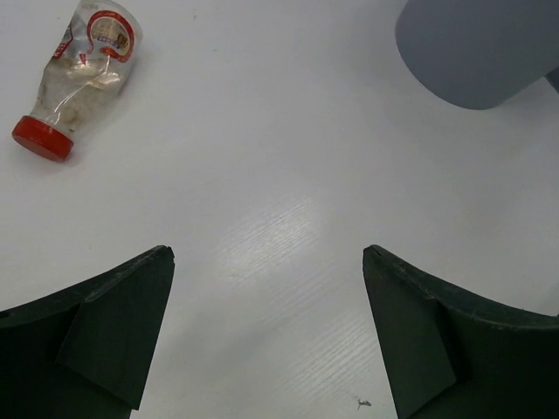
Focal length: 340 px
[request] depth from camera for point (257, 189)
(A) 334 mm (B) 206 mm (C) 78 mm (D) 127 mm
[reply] A
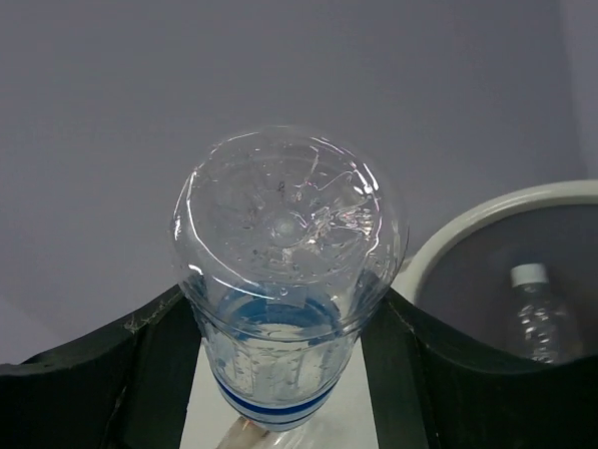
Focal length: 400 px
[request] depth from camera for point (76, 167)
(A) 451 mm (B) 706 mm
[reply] B
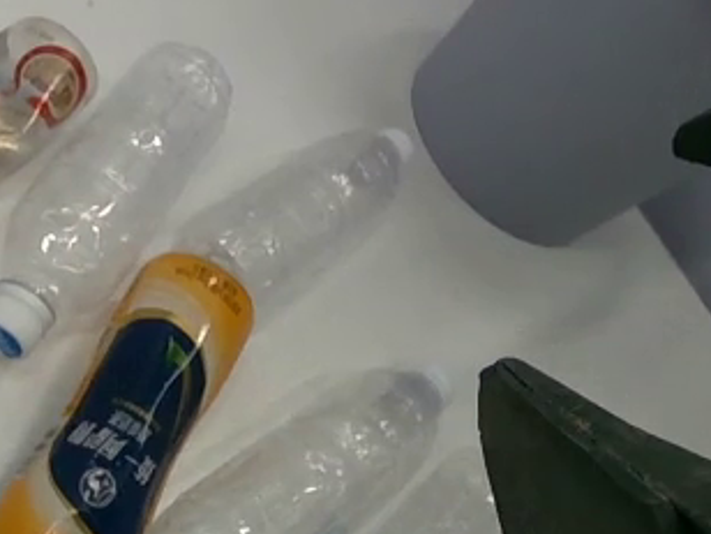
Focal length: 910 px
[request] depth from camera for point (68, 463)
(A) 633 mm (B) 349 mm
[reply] B
